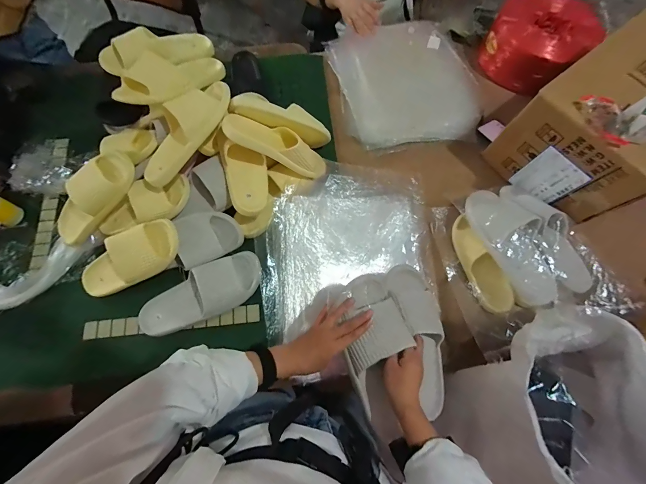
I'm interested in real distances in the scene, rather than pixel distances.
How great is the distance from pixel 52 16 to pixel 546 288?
8.076 ft

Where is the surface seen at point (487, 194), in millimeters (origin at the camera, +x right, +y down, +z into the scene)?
(392, -114, 688)

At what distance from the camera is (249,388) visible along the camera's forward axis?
40.6 centimetres

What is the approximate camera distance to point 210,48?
0.692 m

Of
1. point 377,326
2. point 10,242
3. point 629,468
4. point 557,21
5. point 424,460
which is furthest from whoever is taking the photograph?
point 557,21

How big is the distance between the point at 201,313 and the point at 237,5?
5.495ft

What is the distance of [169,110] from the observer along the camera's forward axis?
1.897 ft

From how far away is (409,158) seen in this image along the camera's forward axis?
759 mm

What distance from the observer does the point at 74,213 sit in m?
0.619

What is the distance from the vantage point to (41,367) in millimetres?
630

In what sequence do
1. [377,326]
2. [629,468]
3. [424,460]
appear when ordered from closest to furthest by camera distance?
[424,460], [377,326], [629,468]

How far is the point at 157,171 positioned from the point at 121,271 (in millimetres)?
228

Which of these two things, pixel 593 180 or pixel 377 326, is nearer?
pixel 377 326

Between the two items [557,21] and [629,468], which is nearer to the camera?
[629,468]

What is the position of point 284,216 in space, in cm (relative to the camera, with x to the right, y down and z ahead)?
(-8.9, -5.9, 66.2)

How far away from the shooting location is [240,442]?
35.8cm

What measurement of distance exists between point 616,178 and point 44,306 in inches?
47.97

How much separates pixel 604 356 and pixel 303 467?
716mm

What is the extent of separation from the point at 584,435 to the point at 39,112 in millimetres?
1701

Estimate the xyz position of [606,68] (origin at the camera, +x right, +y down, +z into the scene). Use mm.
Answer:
(571, -350, 582)

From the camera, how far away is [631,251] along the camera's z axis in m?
0.696

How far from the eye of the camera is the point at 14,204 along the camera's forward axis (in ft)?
2.244

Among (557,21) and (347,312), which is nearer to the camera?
(347,312)
